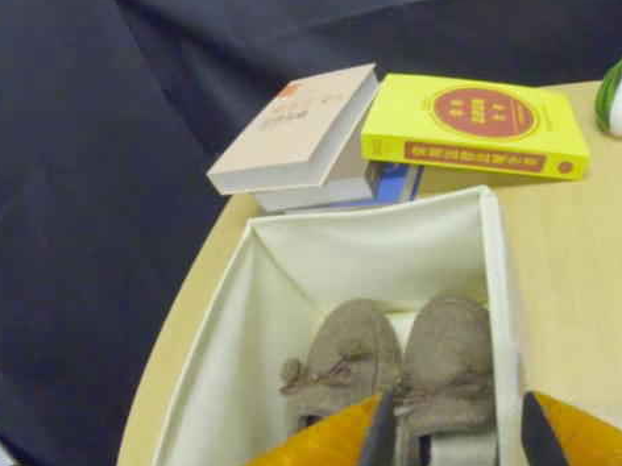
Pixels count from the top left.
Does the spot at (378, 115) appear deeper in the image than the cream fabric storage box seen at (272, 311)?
yes
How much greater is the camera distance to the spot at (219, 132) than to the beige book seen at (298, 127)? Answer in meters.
0.467 m
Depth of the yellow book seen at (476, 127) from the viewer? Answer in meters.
0.452 m
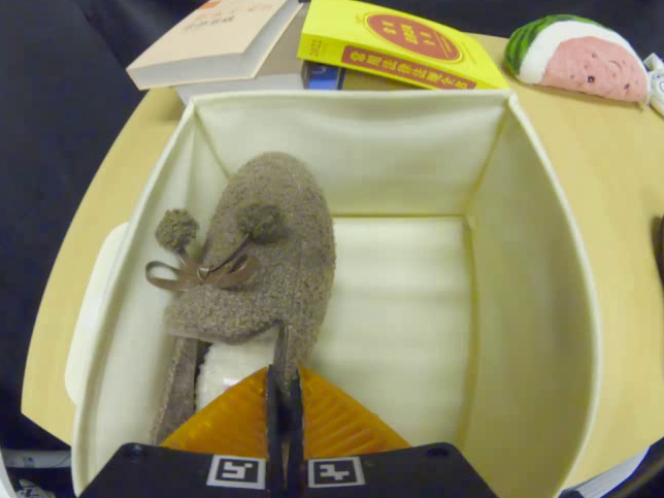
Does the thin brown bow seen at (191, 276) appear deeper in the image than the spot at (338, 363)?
no
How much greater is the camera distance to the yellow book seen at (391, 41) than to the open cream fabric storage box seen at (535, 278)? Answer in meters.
0.166 m
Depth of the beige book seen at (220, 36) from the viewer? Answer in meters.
0.293 m
